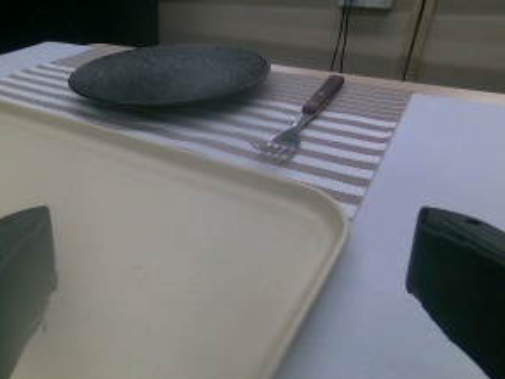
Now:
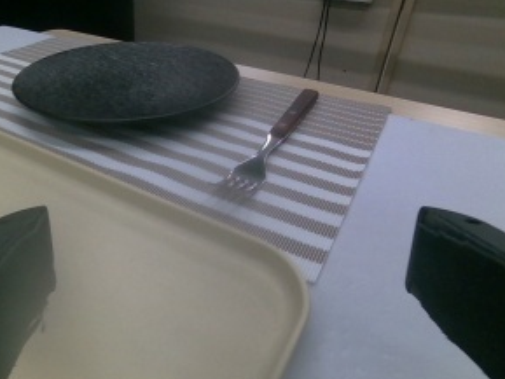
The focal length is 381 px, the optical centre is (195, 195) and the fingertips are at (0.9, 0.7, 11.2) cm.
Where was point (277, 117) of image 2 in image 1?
[306, 100]
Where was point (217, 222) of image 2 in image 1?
[262, 174]
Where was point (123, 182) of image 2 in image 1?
[176, 149]
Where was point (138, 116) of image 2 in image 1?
[181, 99]
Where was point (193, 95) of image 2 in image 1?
[228, 84]
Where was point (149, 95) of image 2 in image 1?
[188, 86]
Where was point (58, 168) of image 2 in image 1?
[117, 143]
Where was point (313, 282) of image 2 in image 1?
[351, 218]
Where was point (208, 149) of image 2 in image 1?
[246, 126]
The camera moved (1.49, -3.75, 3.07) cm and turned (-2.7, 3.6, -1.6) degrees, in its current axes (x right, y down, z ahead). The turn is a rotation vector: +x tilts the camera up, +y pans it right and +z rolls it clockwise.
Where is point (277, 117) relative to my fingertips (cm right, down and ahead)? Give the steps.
Same point in image 1: (306, 100)
Lens distortion: small
Corrected for the turn = (306, 100) rotated by (2.7, -3.6, 1.6) degrees = (285, 85)
Disparity in y = 85 - 117 = -32 px
Pixels from centre = 85 - 195 = -110 px
Depth = (focal length · move down - pixels from centre · move ahead) / disparity = (381 · (-3.75) - (-110) · 3.07) / (-32) = (-1428.75 - (-337.7)) / (-32) = -1091.05 / (-32) = 34.1 cm
Right of the camera = (x - centre x) · depth / focal length = (277 - 195) · 34.1 / 381 = 7.3 cm
Down from the camera = (y - centre y) · depth / focal length = (117 - 195) · 34.1 / 381 = -7.0 cm
From the fingertips = (right, down, depth) - fingertips = (7.3, -7.0, 34.1) - (0.9, 0.7, 11.2) = (6.4, -7.7, 22.9) cm
If I closed now, would that point be between the fingertips? no
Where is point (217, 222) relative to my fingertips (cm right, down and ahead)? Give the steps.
Same point in image 1: (262, 174)
Lens distortion: small
Corrected for the turn = (262, 174) rotated by (2.7, -3.6, 1.6) degrees = (239, 158)
Disparity in y = 158 - 222 = -64 px
Pixels from centre = 158 - 195 = -37 px
Depth = (focal length · move down - pixels from centre · move ahead) / disparity = (381 · (-3.75) - (-37) · 3.07) / (-64) = (-1428.75 - (-113.59)) / (-64) = -1315.16 / (-64) = 20.5 cm
Right of the camera = (x - centre x) · depth / focal length = (217 - 195) · 20.5 / 381 = 1.2 cm
Down from the camera = (y - centre y) · depth / focal length = (222 - 195) · 20.5 / 381 = 1.5 cm
From the fingertips = (right, down, depth) - fingertips = (1.2, 1.5, 20.5) - (0.9, 0.7, 11.2) = (0.3, 0.8, 9.3) cm
If I closed now, would that point be between the fingertips? no
